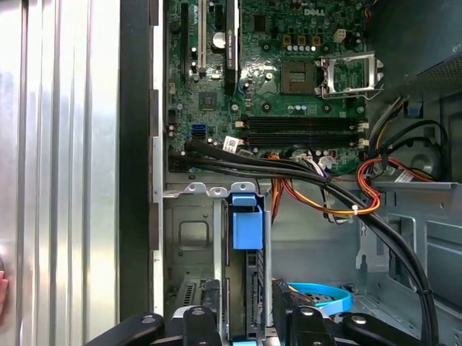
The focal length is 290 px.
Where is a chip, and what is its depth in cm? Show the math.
Pixel: (207, 99)
Endpoints: (207, 92), (207, 110)
Apparent span = 110 - 92 = 18 px
Physical span ~ 2.2 cm
Distance from the camera = focal length * physical span / apparent span = 290 * 2.2 / 18 = 35.4 cm
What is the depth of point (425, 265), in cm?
25.2
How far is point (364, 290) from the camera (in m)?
0.354
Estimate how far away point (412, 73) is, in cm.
28.1
